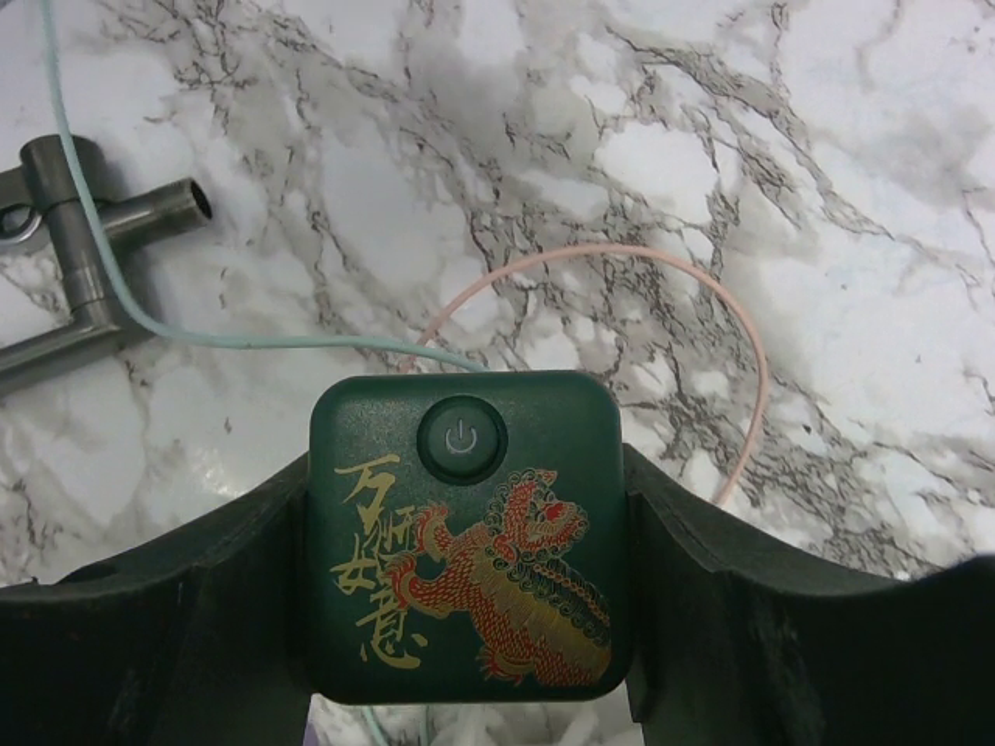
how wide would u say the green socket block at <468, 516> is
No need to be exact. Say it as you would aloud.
five centimetres
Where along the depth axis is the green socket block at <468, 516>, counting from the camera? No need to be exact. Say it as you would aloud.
ten centimetres
